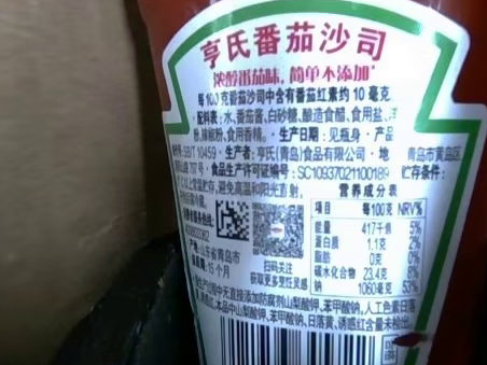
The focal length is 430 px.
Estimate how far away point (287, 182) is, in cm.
6.1
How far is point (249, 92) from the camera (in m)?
0.061
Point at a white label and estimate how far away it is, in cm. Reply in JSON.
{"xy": [325, 151], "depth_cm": 6.0}
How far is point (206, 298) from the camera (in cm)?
7.0
